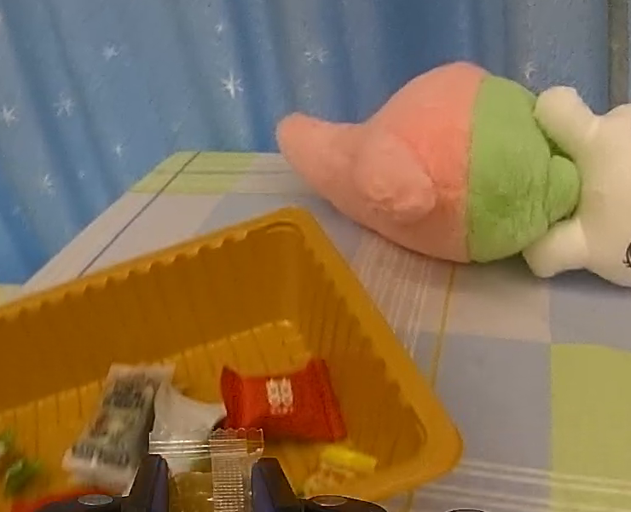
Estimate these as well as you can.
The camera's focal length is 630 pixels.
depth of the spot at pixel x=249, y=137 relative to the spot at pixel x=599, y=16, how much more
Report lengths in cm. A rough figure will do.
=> 21 centimetres.
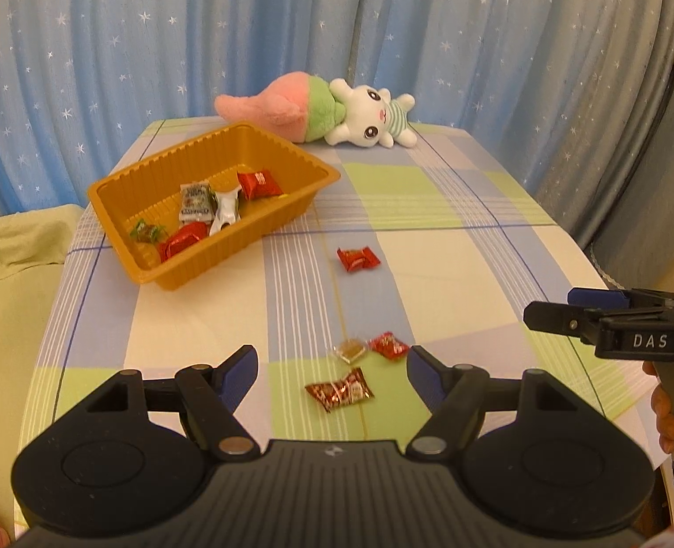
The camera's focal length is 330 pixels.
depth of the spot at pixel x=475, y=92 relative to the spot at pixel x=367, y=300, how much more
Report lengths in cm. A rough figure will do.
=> 45 centimetres.
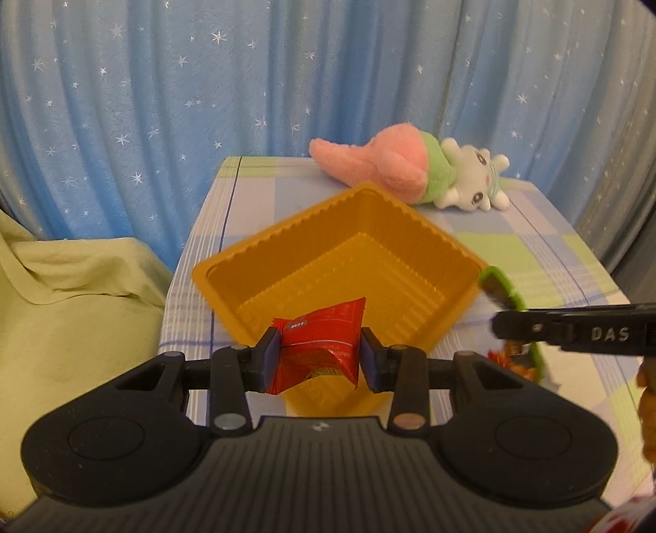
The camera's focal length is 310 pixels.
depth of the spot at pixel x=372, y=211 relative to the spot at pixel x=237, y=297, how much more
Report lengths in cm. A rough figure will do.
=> 9 centimetres.
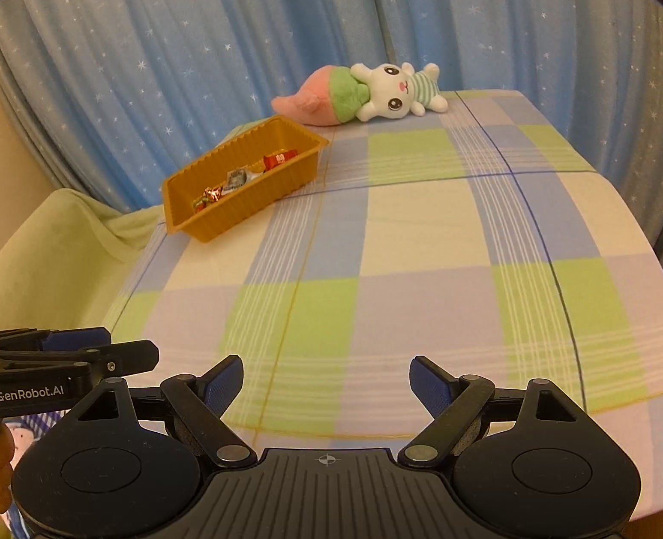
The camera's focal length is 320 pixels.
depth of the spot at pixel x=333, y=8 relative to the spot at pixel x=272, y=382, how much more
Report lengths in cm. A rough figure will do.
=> 29 centimetres.
